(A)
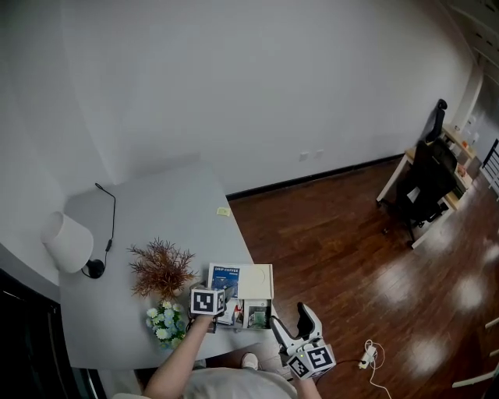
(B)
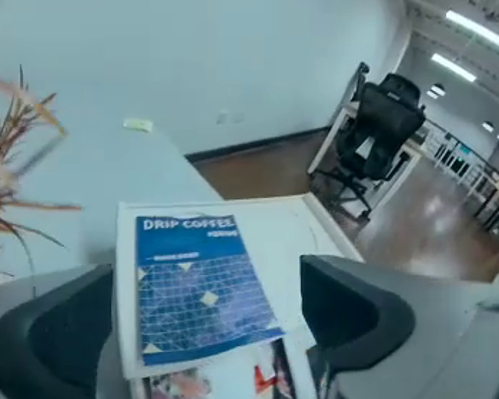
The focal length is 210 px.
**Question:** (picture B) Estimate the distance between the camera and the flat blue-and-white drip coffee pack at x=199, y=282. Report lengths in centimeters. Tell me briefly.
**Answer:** Its depth is about 15.8 centimeters.

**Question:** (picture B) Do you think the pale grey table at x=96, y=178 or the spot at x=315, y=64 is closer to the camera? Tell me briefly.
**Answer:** The pale grey table at x=96, y=178 is in front.

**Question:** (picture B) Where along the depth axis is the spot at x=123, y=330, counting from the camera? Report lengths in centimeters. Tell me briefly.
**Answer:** 11.3 centimeters or so.

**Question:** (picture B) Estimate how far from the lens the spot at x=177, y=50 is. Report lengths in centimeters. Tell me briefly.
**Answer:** Estimated at 83.0 centimeters.

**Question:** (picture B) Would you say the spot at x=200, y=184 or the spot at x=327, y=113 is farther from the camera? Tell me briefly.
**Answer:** I think the spot at x=327, y=113.

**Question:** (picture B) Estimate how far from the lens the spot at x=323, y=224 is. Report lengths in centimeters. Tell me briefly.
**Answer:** That's 27.6 centimeters.

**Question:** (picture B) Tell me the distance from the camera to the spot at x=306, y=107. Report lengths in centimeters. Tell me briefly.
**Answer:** Maybe 223.3 centimeters.

